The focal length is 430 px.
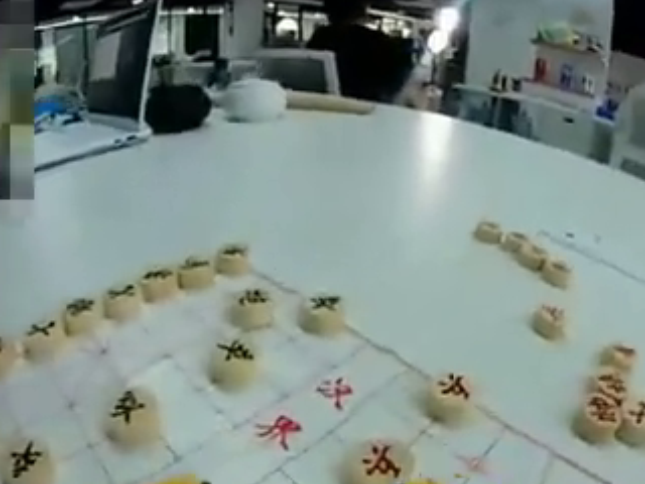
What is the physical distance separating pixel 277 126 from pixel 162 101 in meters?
0.232

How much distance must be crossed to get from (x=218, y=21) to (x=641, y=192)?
215.59 inches

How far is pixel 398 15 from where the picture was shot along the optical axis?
4.611 metres

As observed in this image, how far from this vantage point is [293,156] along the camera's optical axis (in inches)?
23.62

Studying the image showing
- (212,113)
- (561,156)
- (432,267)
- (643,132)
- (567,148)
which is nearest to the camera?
(432,267)

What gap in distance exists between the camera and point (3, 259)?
30.8cm

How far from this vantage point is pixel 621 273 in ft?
1.107

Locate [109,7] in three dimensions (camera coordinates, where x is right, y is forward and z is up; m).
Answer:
(-2.842, 4.696, 3.346)

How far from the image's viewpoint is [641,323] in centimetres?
26.2

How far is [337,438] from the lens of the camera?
0.572ft

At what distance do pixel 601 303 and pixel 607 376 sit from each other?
4.45 inches

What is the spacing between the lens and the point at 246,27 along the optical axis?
498.0 cm

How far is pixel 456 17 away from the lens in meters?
4.337

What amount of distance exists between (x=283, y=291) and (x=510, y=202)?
335 mm

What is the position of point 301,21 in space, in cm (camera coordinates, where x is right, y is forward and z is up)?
(-23.3, 485.7, 280.2)

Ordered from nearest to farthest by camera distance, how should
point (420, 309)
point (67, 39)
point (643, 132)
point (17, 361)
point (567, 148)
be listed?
1. point (17, 361)
2. point (420, 309)
3. point (643, 132)
4. point (567, 148)
5. point (67, 39)

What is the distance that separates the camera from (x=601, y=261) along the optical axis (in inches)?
13.96

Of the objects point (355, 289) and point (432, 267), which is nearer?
point (355, 289)

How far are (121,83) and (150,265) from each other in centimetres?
58.6

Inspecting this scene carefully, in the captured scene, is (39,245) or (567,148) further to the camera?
(567,148)

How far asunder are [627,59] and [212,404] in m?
4.934

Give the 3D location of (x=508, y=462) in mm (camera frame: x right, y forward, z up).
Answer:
(87, 161, -97)

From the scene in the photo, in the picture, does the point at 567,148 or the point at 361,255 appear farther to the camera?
the point at 567,148
